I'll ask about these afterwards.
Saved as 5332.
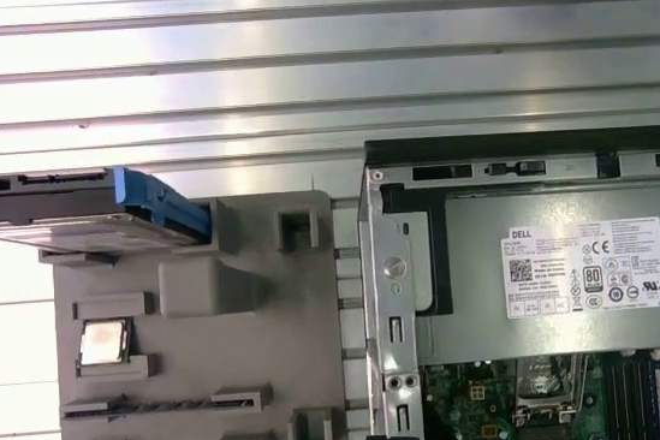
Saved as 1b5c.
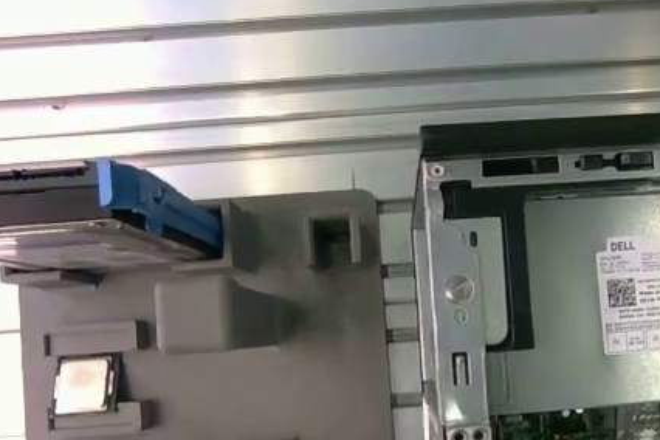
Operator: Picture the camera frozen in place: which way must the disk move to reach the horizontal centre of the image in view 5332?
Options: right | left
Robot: right
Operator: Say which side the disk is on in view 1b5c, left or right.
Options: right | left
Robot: left
